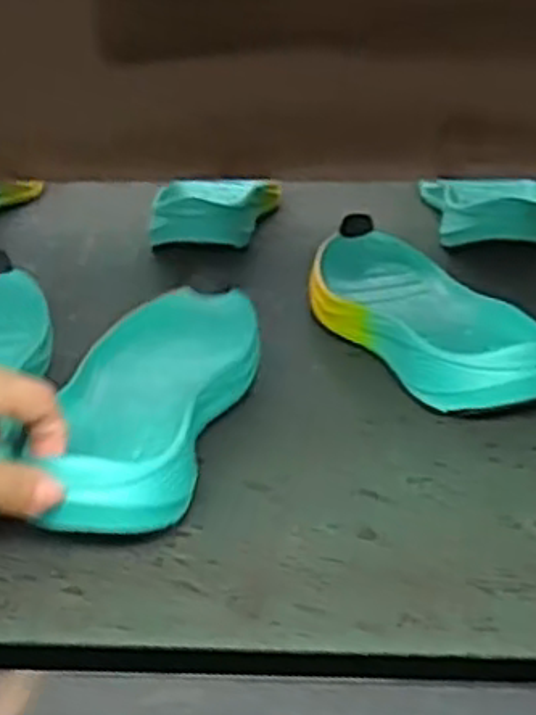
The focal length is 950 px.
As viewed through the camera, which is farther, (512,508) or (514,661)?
(512,508)

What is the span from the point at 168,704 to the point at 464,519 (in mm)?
173

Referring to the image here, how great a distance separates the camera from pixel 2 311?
541 millimetres

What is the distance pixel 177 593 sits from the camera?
1.219 ft

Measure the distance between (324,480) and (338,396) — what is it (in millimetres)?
85

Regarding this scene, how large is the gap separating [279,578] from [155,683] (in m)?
0.079

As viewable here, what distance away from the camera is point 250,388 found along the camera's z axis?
0.522 metres

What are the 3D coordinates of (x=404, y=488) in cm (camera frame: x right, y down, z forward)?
(6.4, 6.2, 44.8)

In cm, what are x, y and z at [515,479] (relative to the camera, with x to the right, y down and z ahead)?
(11.7, 5.9, 46.0)

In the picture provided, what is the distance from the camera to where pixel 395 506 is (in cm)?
43.6

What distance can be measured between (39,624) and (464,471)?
8.65 inches

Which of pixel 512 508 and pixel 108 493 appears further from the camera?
pixel 512 508

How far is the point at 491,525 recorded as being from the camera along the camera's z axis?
0.422 metres

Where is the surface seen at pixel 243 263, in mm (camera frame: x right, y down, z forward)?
(-19, -68, 713)

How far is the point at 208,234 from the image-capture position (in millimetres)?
688

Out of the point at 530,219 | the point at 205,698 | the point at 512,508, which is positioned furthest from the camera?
the point at 530,219

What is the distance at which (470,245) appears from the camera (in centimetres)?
74.6

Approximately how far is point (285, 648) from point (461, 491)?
0.454ft

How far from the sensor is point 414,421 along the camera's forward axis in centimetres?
50.4

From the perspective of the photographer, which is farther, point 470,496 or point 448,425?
point 448,425

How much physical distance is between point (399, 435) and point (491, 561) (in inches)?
4.22

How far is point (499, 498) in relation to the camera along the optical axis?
17.49 inches

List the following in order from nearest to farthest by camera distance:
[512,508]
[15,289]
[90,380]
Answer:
[512,508]
[90,380]
[15,289]
